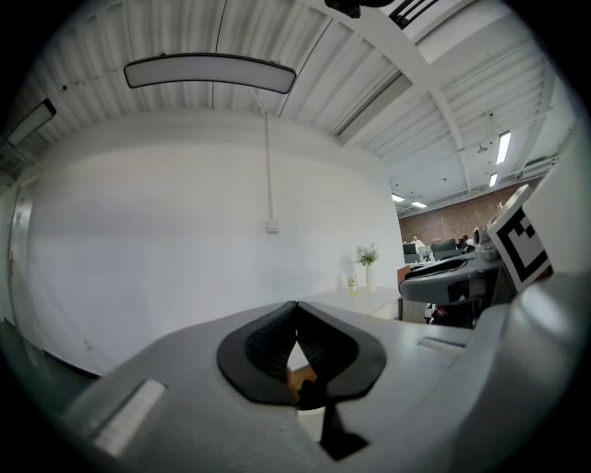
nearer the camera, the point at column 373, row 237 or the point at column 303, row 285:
point at column 303, row 285
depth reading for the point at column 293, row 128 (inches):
52.6
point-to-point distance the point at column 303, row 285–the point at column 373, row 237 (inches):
41.5
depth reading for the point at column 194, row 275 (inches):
30.9
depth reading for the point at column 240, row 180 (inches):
39.9
